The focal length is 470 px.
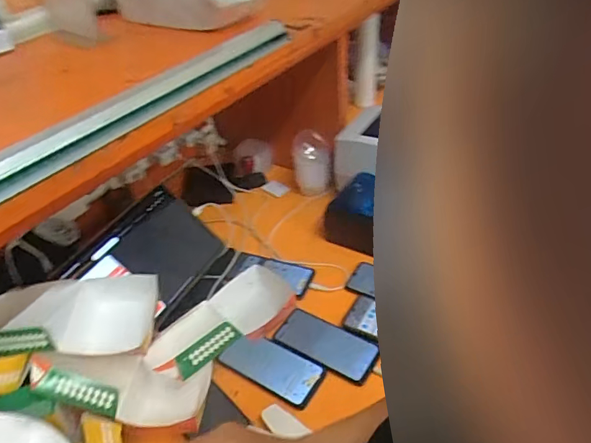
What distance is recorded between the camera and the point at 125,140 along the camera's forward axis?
509 mm

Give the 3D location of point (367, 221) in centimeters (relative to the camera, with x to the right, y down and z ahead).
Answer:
(13.6, 0.1, 87.8)

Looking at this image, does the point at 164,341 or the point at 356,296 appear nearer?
the point at 164,341

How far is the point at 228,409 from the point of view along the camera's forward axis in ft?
2.201

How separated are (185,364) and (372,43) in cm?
101.2

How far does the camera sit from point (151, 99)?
552 mm

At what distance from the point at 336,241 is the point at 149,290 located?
1.326 feet

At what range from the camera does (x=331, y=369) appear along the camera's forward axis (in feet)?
2.301

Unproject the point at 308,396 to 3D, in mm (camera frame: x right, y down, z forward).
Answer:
(19, 253, 675)

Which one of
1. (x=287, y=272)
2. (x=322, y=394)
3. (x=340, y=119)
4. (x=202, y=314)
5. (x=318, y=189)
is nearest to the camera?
(x=322, y=394)

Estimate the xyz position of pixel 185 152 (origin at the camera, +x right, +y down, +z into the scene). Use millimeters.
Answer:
(-248, -154, 1047)

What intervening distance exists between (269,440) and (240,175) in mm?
825

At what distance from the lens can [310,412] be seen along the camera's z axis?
65.3 centimetres

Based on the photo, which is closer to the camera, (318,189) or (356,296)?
(356,296)

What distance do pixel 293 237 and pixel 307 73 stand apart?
0.421m

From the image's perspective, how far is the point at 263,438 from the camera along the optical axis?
13.95 inches

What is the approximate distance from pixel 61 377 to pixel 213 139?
696 mm

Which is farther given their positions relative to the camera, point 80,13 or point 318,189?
point 318,189

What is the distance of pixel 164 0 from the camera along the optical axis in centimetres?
79.5

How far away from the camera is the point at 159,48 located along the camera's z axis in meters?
0.800

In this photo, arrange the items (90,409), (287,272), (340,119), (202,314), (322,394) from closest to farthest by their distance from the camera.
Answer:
1. (90,409)
2. (322,394)
3. (202,314)
4. (287,272)
5. (340,119)

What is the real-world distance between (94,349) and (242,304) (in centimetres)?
24.0

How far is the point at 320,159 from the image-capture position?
1.023 meters
